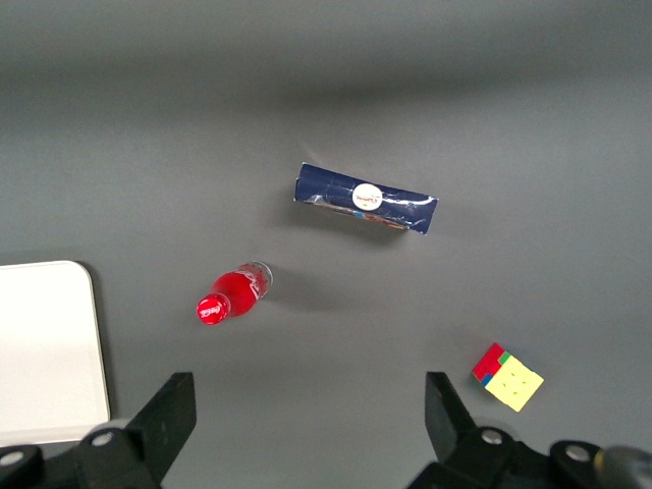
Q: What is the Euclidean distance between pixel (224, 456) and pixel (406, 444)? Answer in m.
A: Somewhere around 0.275 metres.
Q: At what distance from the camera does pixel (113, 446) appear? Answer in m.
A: I'd estimate 0.097 metres.
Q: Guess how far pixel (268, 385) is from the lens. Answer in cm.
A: It's roughly 57.8 centimetres from the lens.
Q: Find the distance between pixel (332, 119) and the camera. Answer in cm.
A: It's roughly 54.7 centimetres from the lens.
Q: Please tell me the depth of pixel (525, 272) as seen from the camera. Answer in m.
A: It's about 0.561 metres away.
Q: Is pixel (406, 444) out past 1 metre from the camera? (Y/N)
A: N
